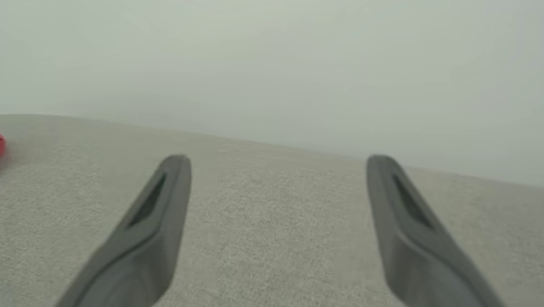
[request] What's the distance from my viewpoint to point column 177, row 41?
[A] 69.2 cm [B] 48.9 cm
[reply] A
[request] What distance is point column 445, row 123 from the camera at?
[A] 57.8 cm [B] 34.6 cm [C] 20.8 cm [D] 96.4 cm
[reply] A
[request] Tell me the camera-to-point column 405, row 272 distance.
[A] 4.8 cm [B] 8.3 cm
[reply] B
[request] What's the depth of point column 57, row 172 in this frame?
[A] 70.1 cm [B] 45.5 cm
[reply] B
